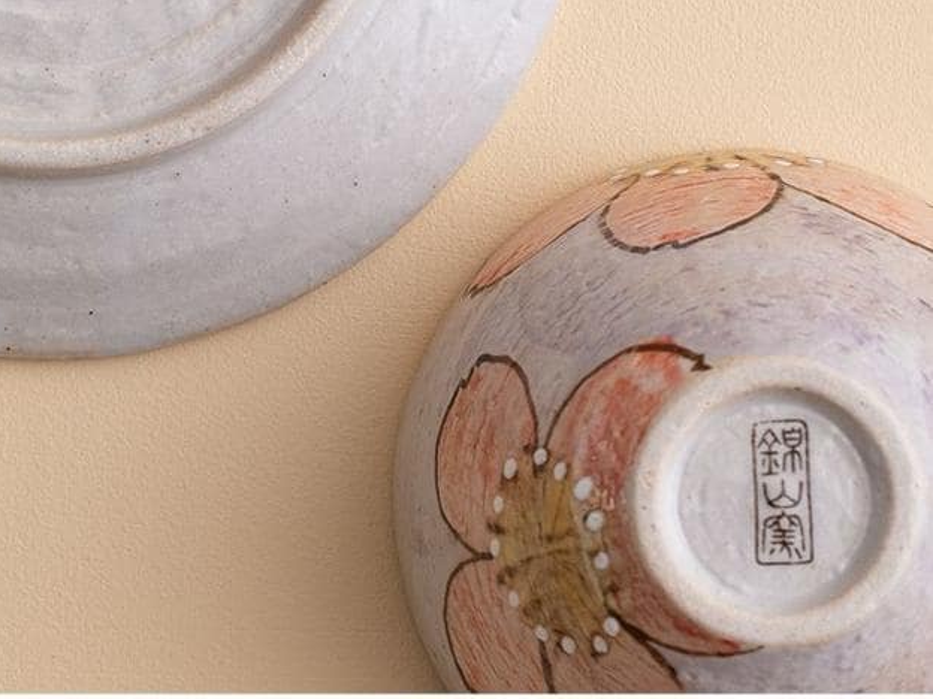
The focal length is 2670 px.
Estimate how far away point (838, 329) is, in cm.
37.0
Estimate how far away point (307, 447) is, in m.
0.428
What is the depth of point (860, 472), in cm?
36.5
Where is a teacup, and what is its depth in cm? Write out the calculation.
Position in the image: (684, 439)
Edges: (450, 686), (917, 202)
Size in the image = √((917 - 450)² + (686 - 202)²) = 673 px
Physical size ≈ 9.4 cm
Distance from the camera = focal length × physical size / size in the image = 2670 × 9.4 / 673 = 37.3 cm
